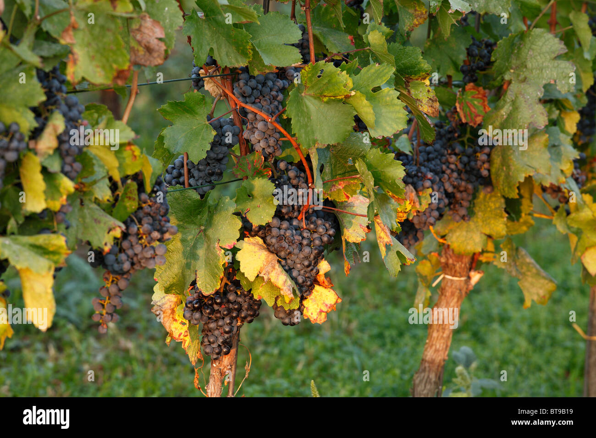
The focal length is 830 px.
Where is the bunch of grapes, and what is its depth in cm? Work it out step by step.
Location: (296, 234)
Endpoints: (285, 161), (298, 321)
Apparent span = √((298 − 285)² + (321 − 161)²) = 161 px
Physical span ≈ 19.2 cm
Distance = focal length × physical span / apparent span = 830 × 19.2 / 161 = 99.0 cm
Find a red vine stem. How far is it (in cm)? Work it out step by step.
Location: (274, 124)
Endpoints: (213, 79), (311, 173)
Apparent span = √((311 − 213)² + (173 − 79)²) = 136 px
Physical span ≈ 16.2 cm
Distance = focal length × physical span / apparent span = 830 × 16.2 / 136 = 98.9 cm
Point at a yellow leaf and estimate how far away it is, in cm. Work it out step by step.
Location: (174, 322)
Endpoints: (155, 285), (196, 362)
Apparent span = √((196 − 155)² + (362 − 285)²) = 87 px
Physical span ≈ 10.9 cm
Distance = focal length × physical span / apparent span = 830 × 10.9 / 87 = 104.0 cm
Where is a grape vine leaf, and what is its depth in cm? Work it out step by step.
Location: (197, 241)
Endpoints: (182, 292), (209, 197)
Apparent span = √((209 − 182)² + (292 − 197)²) = 99 px
Physical span ≈ 11.7 cm
Distance = focal length × physical span / apparent span = 830 × 11.7 / 99 = 98.1 cm
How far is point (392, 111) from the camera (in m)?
0.965
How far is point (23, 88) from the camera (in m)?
0.771
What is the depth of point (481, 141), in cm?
123.6
